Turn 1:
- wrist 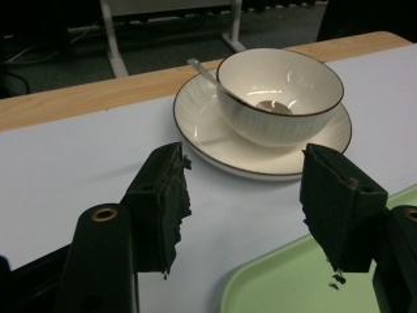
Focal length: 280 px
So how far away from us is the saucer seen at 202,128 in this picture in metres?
0.30 m from the camera.
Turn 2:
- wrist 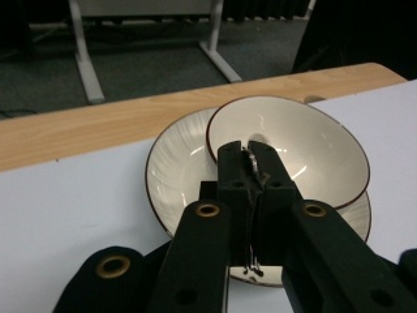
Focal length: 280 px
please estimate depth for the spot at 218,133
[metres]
It's 0.21 m away.
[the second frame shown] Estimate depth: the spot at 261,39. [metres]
The spot at 261,39 sits about 2.07 m away.
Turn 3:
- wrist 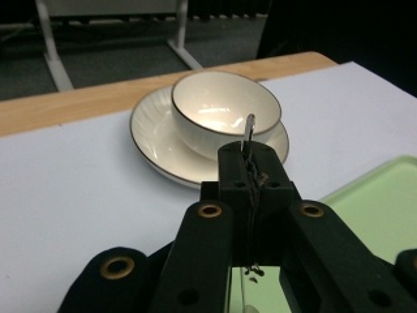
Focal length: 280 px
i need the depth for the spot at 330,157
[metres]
It's 0.36 m away.
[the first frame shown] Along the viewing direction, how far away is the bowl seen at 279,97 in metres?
The depth is 0.30 m.
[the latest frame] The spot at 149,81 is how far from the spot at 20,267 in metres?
Roughly 0.32 m in a straight line.
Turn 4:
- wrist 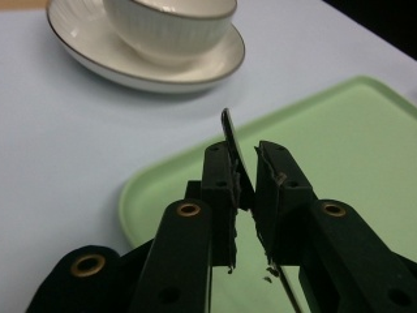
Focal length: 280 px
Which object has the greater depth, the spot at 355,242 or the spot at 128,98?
It would be the spot at 128,98.
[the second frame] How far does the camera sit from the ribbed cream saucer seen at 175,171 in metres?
It's 0.24 m away.
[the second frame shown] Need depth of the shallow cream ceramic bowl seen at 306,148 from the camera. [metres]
0.23 m or so.
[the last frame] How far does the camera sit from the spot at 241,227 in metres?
I'd estimate 0.18 m.
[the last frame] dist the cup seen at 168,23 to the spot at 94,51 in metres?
I get 0.09 m.
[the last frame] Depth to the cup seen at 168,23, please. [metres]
It's roughly 0.21 m from the lens.
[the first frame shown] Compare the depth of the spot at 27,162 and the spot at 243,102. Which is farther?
The more distant is the spot at 27,162.
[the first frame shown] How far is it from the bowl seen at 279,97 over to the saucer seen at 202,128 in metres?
About 0.09 m apart.
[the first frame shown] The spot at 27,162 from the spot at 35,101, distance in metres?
They're about 0.13 m apart.
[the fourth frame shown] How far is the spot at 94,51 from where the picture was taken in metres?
Depth: 0.26 m.
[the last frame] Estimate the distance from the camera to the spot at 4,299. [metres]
It's 0.13 m away.
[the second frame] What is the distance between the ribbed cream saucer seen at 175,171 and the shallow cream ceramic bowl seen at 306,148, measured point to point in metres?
Approximately 0.11 m.
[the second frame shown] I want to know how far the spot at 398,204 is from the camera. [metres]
The camera is 0.27 m from the spot at 398,204.
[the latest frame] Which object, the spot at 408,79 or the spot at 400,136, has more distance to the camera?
The spot at 408,79, it's more distant.
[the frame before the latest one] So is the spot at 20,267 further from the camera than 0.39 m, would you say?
No
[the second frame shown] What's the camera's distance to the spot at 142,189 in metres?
The spot at 142,189 sits about 0.24 m away.
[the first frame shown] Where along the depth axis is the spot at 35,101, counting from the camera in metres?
Around 0.37 m.
